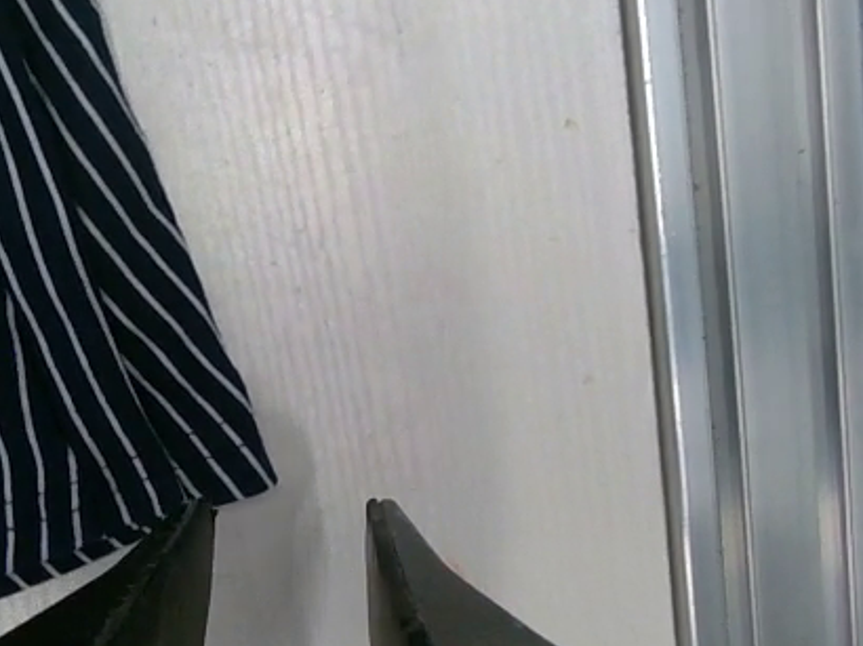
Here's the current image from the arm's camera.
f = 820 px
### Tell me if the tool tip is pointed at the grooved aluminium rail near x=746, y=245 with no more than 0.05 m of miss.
No.

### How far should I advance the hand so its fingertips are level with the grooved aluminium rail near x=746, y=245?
Estimated 7.1 cm.

